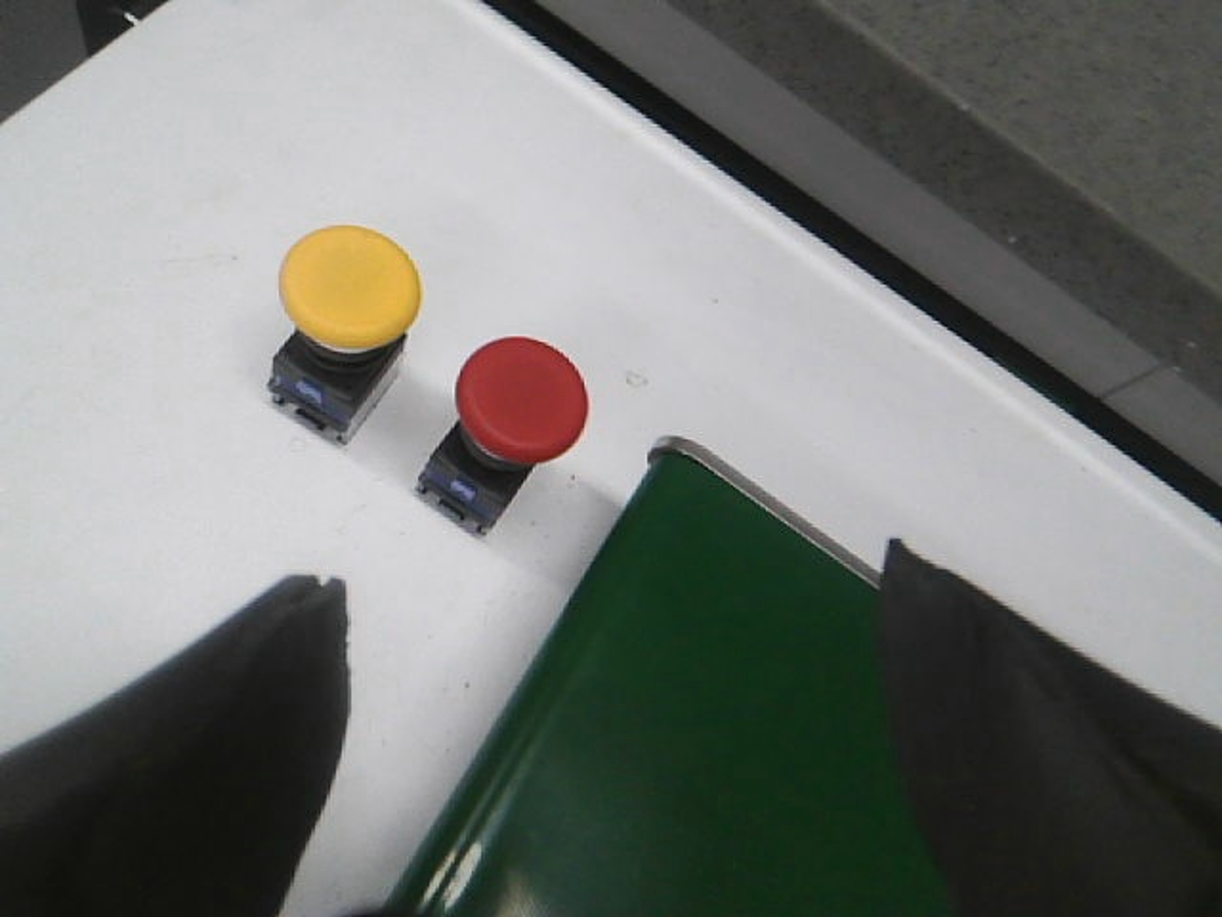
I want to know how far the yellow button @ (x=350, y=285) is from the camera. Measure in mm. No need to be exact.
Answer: Roughly 261mm
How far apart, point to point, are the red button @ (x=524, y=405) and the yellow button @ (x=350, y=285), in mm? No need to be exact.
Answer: Roughly 58mm
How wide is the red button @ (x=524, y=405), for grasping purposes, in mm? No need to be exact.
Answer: Roughly 37mm
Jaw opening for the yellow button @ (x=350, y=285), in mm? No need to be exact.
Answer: Roughly 37mm
